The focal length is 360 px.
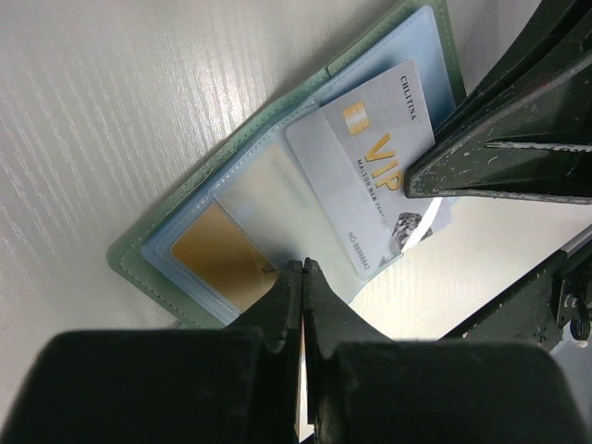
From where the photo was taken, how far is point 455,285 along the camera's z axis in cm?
24.2

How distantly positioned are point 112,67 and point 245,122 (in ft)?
0.146

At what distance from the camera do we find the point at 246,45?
4.80 inches

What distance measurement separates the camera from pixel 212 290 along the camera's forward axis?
5.32 inches

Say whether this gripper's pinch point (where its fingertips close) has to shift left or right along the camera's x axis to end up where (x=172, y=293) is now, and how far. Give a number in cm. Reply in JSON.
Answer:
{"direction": "left", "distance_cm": 4.7}

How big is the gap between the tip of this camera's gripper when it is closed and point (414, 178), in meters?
0.061

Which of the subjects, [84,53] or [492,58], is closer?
[84,53]

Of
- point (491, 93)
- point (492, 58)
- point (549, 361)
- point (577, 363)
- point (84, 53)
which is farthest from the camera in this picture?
point (577, 363)

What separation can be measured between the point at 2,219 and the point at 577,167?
210mm

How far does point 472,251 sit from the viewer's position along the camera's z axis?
240 millimetres

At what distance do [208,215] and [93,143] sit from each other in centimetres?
4.1

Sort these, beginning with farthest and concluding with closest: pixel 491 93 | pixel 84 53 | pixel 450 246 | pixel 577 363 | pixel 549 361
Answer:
pixel 577 363 → pixel 450 246 → pixel 491 93 → pixel 84 53 → pixel 549 361

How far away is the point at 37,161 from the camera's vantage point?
0.328ft

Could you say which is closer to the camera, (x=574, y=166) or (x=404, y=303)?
(x=574, y=166)

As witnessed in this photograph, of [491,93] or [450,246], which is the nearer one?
[491,93]

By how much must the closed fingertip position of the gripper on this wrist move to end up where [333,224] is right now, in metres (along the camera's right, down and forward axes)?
(0.013, -0.018, 0.008)

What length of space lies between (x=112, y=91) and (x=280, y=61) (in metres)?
0.058

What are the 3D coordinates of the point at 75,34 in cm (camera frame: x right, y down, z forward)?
(-6.1, -5.1, 9.6)

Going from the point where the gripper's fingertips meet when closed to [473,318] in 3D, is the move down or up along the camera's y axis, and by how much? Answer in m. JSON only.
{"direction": "down", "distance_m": 0.053}

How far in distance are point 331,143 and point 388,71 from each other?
34mm

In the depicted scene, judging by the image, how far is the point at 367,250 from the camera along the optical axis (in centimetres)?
17.1

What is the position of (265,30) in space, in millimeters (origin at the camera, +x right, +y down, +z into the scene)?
(-12, -66, 124)

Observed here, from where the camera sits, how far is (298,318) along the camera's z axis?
0.289ft

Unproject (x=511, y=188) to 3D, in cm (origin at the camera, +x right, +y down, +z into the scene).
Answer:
(9.1, -1.5, 15.4)

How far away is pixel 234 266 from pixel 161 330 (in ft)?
0.337

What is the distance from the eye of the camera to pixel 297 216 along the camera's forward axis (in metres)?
0.144

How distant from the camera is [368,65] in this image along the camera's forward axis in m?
0.134
